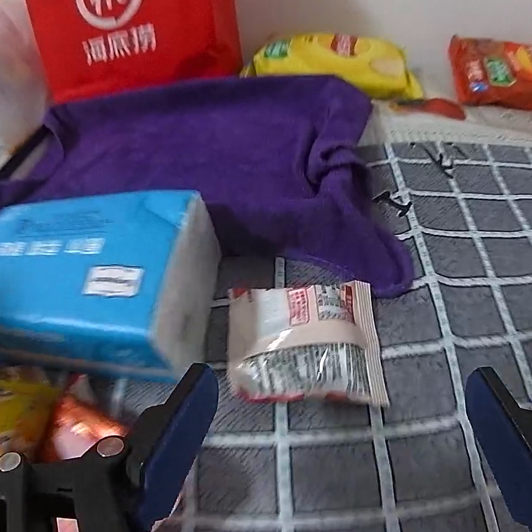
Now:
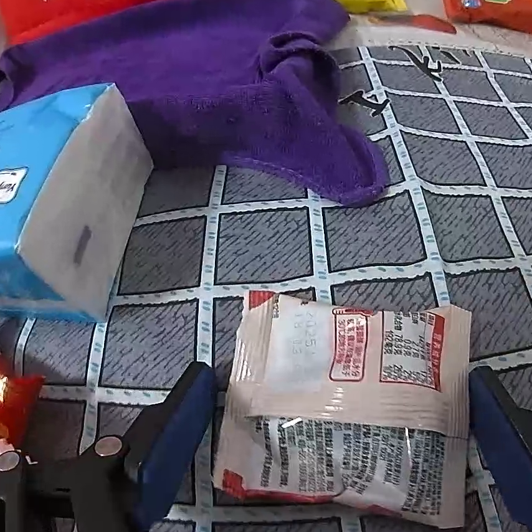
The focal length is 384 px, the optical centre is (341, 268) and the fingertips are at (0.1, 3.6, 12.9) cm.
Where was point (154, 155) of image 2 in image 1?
[223, 245]
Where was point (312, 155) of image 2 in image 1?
[355, 255]
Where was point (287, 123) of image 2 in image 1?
[336, 229]
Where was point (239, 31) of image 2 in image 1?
[278, 119]
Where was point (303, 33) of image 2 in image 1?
[343, 144]
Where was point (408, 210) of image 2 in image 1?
[428, 299]
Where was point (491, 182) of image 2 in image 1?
[492, 273]
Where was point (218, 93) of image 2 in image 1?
[282, 203]
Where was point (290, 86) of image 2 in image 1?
[340, 202]
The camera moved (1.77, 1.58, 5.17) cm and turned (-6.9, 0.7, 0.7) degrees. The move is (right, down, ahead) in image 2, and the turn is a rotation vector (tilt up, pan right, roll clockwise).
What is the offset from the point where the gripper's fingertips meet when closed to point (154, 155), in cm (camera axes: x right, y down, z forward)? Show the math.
In image 1: (223, 245)
Lens distortion: too large to triangulate
Depth by eye ≈ 16.4 cm
Right of the camera ≈ -9.0 cm
Down from the camera ≈ -5.5 cm
Offset = (right, down, depth) − fingertips = (-9.0, -5.5, 16.4) − (0.1, 3.6, 12.9) = (-9.1, -9.1, 3.5) cm
Between the fingers? no
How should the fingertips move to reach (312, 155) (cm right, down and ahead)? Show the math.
In image 1: (355, 255)
Lens distortion: too large to triangulate
Depth by eye ≈ 15.6 cm
Right of the camera ≈ -1.2 cm
Down from the camera ≈ -4.8 cm
Offset = (right, down, depth) − fingertips = (-1.2, -4.8, 15.6) − (0.1, 3.6, 12.9) = (-1.3, -8.4, 2.7) cm
Between the fingers? no
